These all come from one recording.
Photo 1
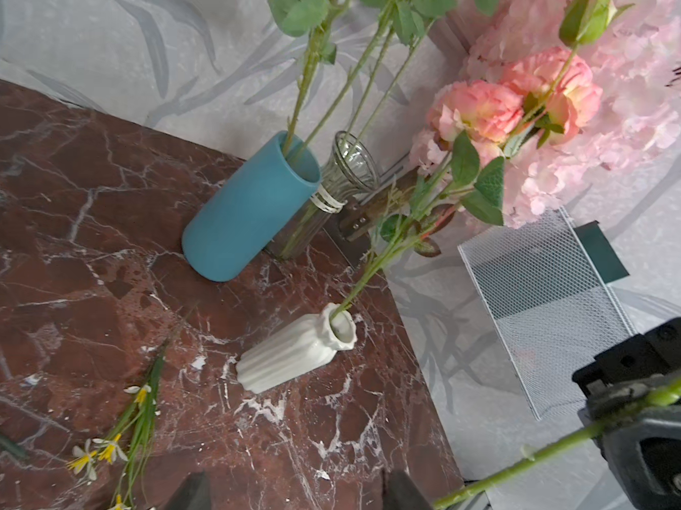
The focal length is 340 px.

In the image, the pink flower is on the right.
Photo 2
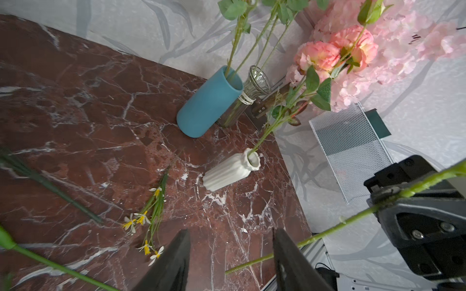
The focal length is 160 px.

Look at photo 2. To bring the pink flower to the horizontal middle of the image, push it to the left.
